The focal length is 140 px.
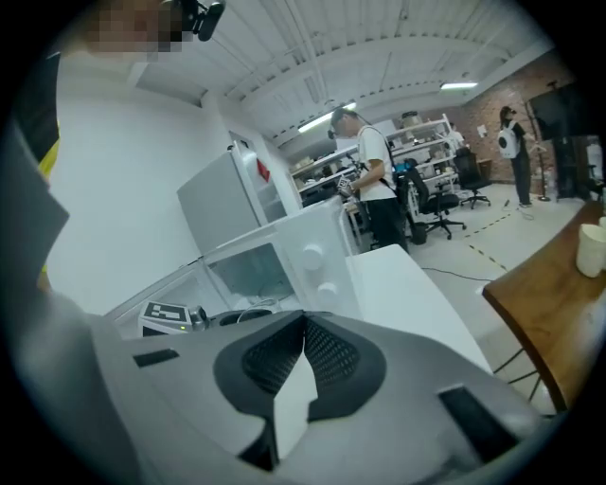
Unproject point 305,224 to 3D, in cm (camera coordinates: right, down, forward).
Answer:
(0.3, -2.3, 21.7)

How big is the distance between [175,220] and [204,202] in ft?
1.026

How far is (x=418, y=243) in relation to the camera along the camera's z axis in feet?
5.560

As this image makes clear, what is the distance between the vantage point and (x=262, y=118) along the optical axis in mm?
2177

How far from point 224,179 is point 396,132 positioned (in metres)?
3.379

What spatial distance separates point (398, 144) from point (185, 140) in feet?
13.069

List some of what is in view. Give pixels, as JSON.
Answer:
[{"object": "strip lights", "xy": [472, 85]}]

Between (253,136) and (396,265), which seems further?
(253,136)

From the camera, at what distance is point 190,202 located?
75.6cm

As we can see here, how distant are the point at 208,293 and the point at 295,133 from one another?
3.739 meters

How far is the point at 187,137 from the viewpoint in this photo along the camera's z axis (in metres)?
0.959

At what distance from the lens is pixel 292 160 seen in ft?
12.257

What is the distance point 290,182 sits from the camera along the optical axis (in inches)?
126.06

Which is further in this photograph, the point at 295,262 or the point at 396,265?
the point at 396,265

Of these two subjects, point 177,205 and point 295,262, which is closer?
point 295,262

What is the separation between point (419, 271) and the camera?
31.9 centimetres

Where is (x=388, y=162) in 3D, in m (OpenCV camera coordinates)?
(0.584, -0.532, 0.825)

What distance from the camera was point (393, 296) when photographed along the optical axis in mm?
294
